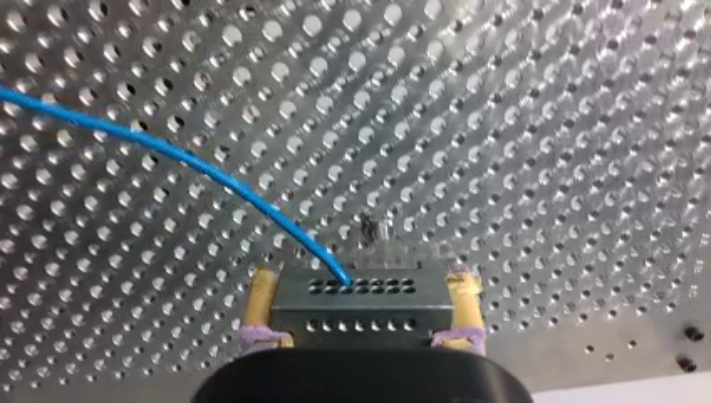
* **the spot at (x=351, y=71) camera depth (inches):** 10
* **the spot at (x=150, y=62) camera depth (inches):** 10
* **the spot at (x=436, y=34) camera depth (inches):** 10
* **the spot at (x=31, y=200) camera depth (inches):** 11
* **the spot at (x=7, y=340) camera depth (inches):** 13
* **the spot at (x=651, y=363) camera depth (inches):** 15
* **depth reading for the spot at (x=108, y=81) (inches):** 10
